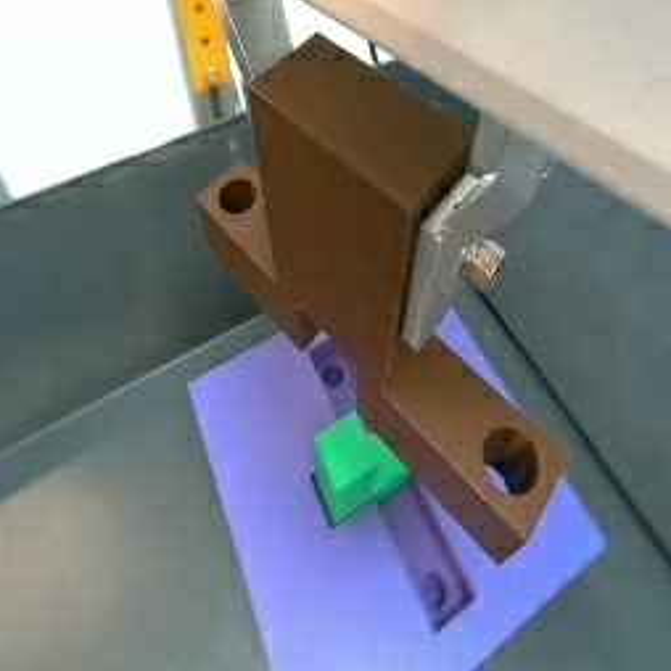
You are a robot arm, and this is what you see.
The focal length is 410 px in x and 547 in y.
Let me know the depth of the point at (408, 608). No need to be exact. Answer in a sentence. From where the picture was taken, the point at (408, 608) is about 27 cm away.
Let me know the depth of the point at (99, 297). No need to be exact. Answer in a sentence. From where the picture was taken, the point at (99, 297) is about 34 cm away.
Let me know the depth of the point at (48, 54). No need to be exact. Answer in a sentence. From where the picture was taken, the point at (48, 54) is about 33 cm away.
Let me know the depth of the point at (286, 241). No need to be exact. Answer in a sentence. From where the picture was taken, the point at (286, 241) is about 15 cm away.
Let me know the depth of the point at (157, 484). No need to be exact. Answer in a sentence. From where the picture was taken, the point at (157, 484) is about 35 cm away.
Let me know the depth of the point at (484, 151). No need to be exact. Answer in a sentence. From where the picture was taken, the point at (484, 151) is about 10 cm away.
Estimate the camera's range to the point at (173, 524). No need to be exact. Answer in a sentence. In this image, the depth of the point at (173, 524) is roughly 34 cm.
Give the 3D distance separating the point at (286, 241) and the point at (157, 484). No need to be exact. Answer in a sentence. The segment joining the point at (286, 241) and the point at (157, 484) has a length of 27 cm.
